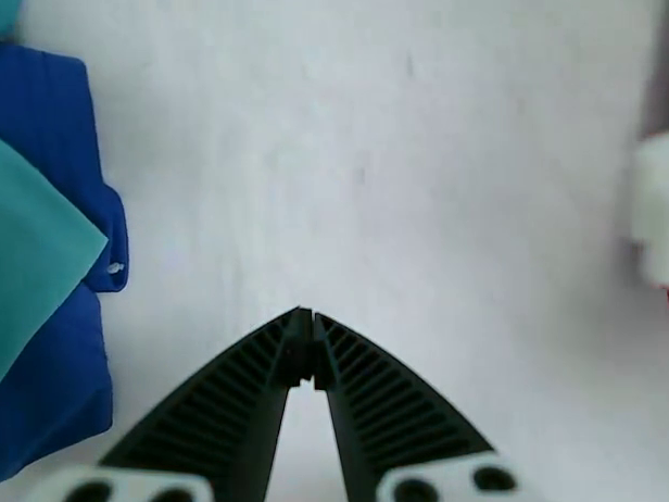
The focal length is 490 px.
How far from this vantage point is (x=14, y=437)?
0.18 metres

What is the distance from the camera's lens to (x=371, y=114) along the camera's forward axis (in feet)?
0.59

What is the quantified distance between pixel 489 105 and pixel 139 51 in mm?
126

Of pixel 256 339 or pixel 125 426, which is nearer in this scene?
pixel 256 339

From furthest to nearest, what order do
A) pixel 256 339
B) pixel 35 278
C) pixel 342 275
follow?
pixel 342 275
pixel 35 278
pixel 256 339

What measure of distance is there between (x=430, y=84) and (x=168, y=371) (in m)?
0.16

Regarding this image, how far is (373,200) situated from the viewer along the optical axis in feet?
0.62

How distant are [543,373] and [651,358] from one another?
0.04 metres

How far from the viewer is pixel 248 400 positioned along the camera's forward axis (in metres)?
0.10

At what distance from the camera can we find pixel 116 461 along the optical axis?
0.266 feet

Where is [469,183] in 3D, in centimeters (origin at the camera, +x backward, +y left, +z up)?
(-18.5, -5.1, 2.6)

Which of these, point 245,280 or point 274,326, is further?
point 245,280

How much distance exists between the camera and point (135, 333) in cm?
20.9

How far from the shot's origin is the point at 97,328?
0.646ft

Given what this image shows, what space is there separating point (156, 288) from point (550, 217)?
0.520 ft

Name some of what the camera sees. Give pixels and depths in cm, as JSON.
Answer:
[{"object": "blue shirt", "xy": [49, 136], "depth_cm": 16.2}, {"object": "teal shirt", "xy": [22, 243], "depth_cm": 15.0}]

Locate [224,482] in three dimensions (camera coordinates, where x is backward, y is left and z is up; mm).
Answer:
(-78, 17, -37)

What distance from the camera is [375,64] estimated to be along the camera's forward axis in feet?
0.57
